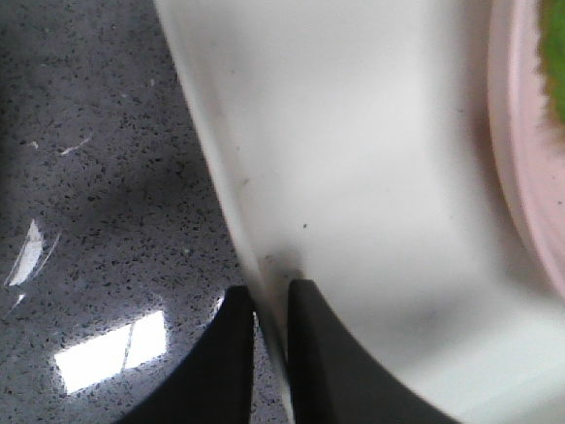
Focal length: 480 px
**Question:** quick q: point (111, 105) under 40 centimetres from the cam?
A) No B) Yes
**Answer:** B

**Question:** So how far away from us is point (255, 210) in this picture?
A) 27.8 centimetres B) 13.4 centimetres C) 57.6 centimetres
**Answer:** B

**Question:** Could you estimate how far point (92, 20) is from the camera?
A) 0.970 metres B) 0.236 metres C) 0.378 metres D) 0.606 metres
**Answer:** B

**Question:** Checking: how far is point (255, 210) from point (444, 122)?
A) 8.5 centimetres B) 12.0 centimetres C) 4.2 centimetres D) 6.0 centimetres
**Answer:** D

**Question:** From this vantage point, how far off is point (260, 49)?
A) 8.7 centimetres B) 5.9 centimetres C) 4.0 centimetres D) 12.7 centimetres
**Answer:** D

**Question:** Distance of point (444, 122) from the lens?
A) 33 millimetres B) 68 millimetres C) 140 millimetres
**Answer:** C

